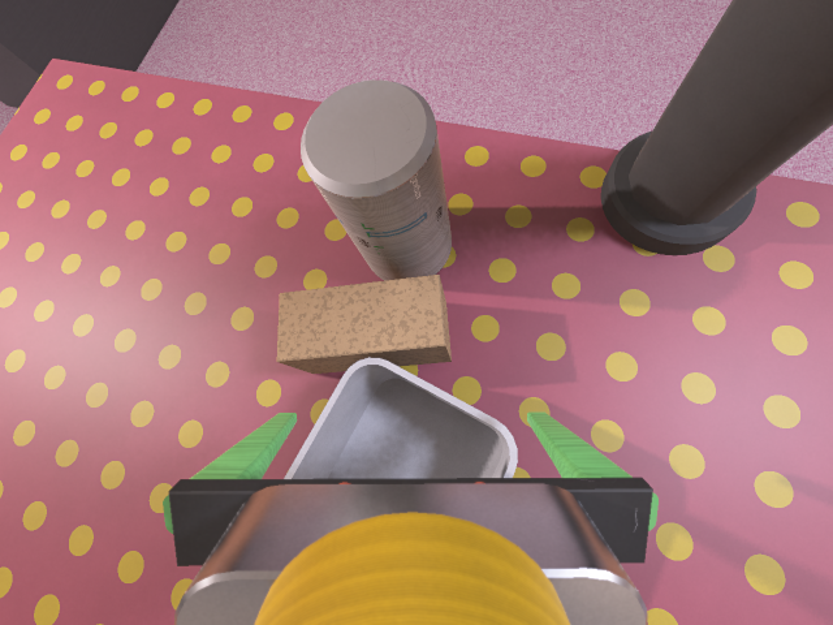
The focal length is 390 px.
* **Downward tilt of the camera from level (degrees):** 71
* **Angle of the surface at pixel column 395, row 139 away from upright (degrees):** 90
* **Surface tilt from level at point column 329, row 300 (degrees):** 0
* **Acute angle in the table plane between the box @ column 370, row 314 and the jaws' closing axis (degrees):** 4
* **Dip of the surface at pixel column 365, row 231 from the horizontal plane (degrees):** 90
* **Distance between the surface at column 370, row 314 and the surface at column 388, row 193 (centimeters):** 8
